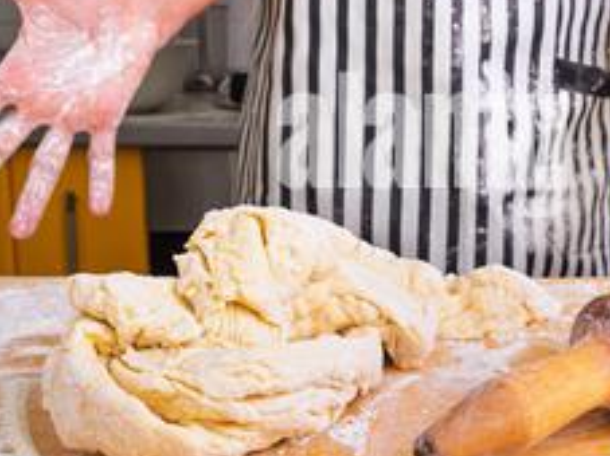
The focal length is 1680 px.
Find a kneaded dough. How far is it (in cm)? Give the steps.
Pixel: (259, 336)
Edge pixels: (44, 390), (533, 282)
Apparent size = sqrt((533 - 44)^2 + (390 - 282)^2) = 501 px
Actual size: about 22.2 cm
Distance from the camera = focal length * actual size / apparent size = 1680 * 22.2 / 501 = 74.4 cm
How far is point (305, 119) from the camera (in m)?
0.944
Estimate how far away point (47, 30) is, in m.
0.796
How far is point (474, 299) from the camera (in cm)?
82.8
